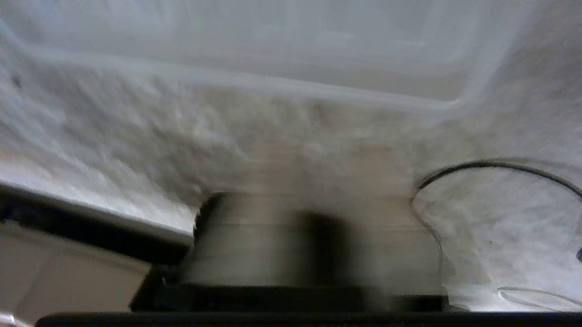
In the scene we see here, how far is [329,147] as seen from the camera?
1.132 feet

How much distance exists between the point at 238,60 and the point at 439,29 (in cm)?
16.9

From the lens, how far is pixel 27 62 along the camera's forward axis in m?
0.367

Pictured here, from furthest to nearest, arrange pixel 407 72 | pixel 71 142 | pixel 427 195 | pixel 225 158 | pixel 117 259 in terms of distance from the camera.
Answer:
pixel 117 259, pixel 71 142, pixel 225 158, pixel 427 195, pixel 407 72

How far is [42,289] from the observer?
1.025 m

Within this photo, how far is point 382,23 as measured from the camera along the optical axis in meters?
0.206

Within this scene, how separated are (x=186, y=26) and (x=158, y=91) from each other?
11.6 centimetres

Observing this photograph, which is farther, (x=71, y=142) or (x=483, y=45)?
(x=71, y=142)

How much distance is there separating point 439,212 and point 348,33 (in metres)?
0.293

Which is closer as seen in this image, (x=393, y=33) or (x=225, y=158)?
(x=393, y=33)

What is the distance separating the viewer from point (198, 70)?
29.7 cm

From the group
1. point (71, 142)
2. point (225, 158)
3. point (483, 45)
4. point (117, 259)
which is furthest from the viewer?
point (117, 259)

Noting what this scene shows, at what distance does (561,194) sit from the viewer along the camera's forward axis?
30.3 cm

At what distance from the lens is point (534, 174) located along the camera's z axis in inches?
11.38

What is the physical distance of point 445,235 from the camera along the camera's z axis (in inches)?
17.76

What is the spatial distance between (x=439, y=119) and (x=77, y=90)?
0.447 meters

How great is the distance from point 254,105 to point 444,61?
18.6cm

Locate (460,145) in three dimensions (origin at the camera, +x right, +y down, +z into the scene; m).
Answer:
(0.166, -0.019, 0.284)

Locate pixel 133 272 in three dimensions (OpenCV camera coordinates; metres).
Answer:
(-0.601, 0.409, 1.102)

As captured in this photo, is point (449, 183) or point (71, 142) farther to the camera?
point (71, 142)

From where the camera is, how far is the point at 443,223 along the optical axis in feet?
1.383

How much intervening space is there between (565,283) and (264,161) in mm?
539

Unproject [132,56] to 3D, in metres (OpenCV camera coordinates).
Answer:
(-0.168, -0.115, 0.306)
